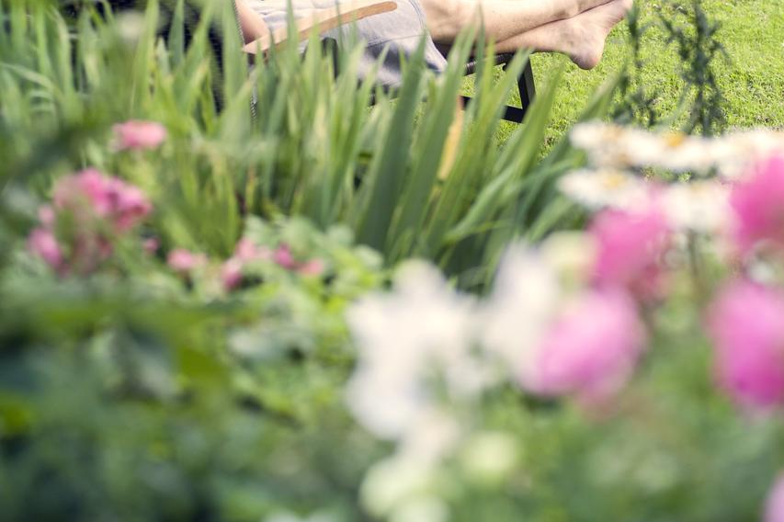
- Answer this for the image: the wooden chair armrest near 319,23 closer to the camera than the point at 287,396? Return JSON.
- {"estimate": false}
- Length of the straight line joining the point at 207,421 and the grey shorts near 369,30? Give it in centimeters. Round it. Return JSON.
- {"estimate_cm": 177}
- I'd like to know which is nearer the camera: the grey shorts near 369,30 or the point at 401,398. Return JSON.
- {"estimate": "point at 401,398"}
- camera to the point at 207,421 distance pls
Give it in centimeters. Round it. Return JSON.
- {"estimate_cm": 200}
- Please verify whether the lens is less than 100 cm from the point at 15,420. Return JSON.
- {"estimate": false}
